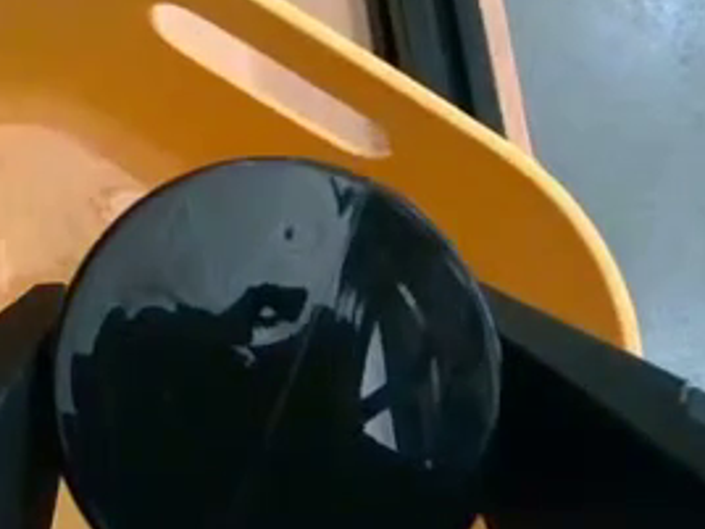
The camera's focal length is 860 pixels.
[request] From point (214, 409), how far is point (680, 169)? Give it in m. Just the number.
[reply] 1.264
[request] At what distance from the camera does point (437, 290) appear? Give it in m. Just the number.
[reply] 0.084
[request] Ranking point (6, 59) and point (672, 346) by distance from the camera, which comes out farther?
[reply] point (672, 346)
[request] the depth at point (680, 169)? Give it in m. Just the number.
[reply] 1.257
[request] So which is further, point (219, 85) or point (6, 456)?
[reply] point (219, 85)
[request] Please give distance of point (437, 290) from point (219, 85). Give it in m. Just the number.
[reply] 0.093
